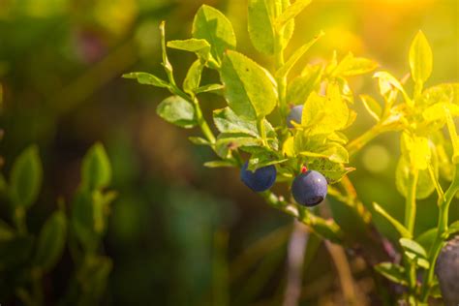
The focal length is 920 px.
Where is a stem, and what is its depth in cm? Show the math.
Position in the image: (277, 67)
Edge pixels: (276, 6), (284, 125)
Size in pixels = √((284 − 276)² + (125 − 6)²) = 119 px
Physical size ≈ 2.7 cm
Depth = focal length × physical size ÷ size in pixels = 920 × 2.7 ÷ 119 = 20.9 cm
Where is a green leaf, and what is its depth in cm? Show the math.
Position in the image: (247, 86)
Edge pixels: (227, 52), (265, 115)
Size in pixels = √((265 − 227)² + (115 − 52)²) = 74 px
Physical size ≈ 1.6 cm
Depth = focal length × physical size ÷ size in pixels = 920 × 1.6 ÷ 74 = 19.9 cm
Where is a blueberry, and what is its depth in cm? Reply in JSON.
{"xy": [259, 177], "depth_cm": 20.3}
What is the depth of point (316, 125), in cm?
19.6
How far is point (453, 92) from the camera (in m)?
0.215
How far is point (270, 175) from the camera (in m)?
0.205
